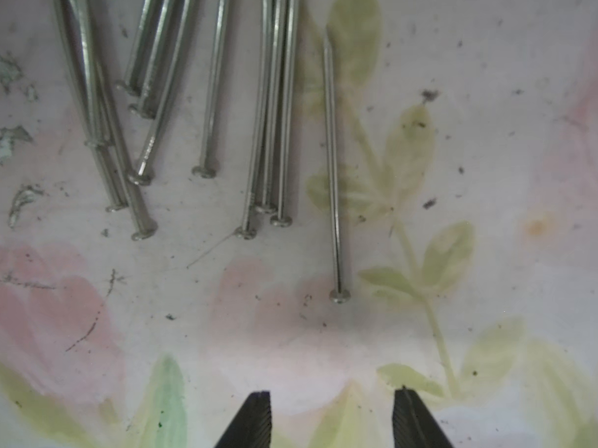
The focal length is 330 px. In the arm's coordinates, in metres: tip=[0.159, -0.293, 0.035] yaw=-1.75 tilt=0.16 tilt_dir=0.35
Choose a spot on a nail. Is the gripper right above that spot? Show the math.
Nail: pixel (339, 295)
Going straight down, the gripper lands at: (338, 345)
Gap right in the image: about 0.001 m
Gap up in the image: about 0.022 m
Image right, in the arm's axes = (cos(yaw), sin(yaw)) = (cos(-1.75), sin(-1.75)) = (-0.178, -0.984)
Image up, in the arm's axes = (-sin(yaw), cos(yaw)) = (0.984, -0.178)
Move = gap right * image right + gap up * image up = 0.001 * (-0.178, -0.984) + 0.022 * (0.984, -0.178) = (0.021, -0.005) m
Target = tip + move = (0.159, -0.293) + (0.021, -0.005) = (0.180, -0.298) m
Length of the move = sqrt(0.021^2 + (-0.005)^2) = 0.022 m
Lined up (within 0.02 m)? 0.022 >= 0.02, so no
